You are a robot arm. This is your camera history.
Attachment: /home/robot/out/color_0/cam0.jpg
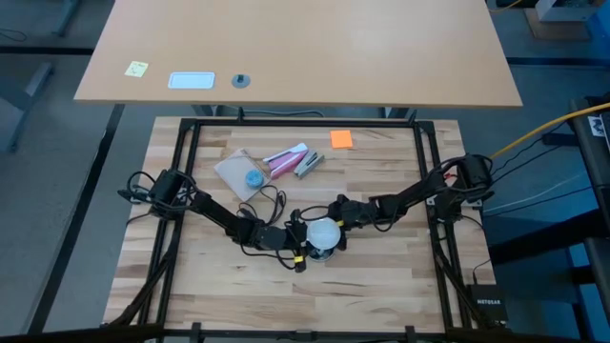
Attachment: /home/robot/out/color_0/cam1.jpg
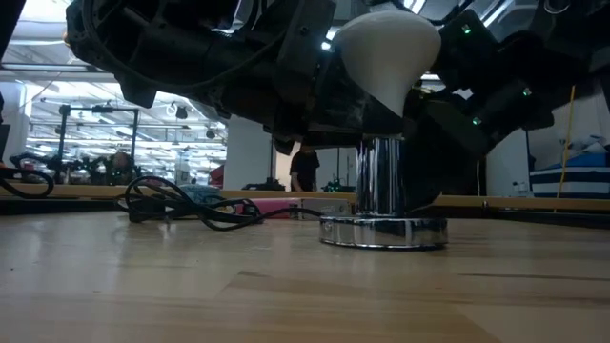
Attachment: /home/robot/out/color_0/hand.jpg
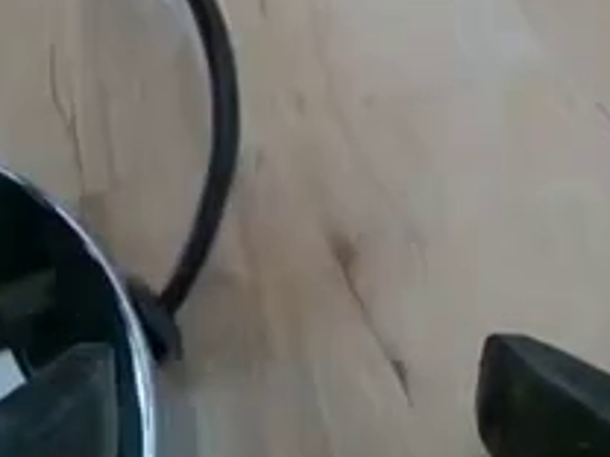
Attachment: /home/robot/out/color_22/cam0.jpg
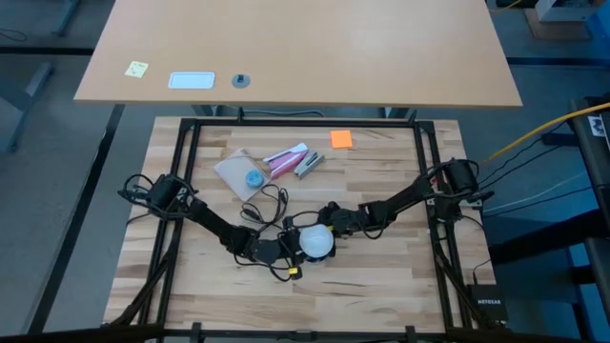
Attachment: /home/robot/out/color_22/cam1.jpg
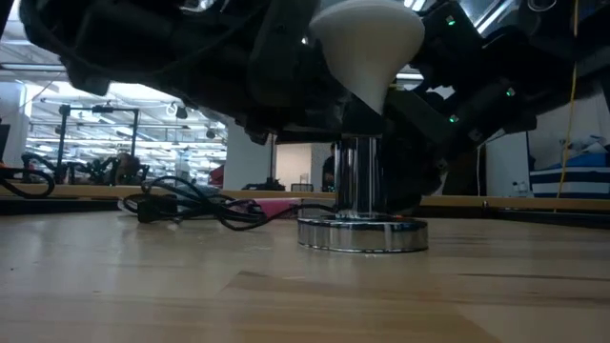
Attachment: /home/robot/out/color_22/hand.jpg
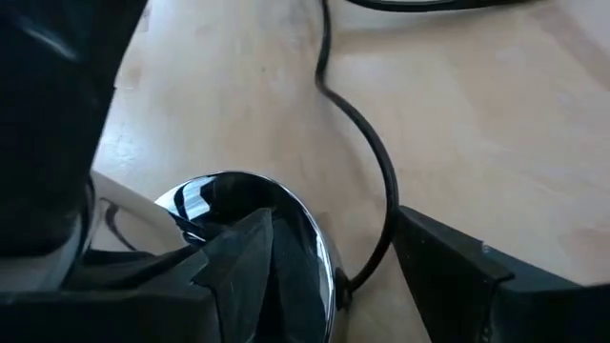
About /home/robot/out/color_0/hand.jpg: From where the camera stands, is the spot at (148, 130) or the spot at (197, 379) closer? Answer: The spot at (197, 379), by the look of it.
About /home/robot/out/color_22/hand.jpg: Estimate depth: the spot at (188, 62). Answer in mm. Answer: Close to 206 mm.
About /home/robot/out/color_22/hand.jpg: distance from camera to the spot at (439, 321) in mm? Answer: Estimated at 78 mm.
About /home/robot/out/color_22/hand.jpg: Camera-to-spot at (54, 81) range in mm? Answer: The camera is 53 mm from the spot at (54, 81).
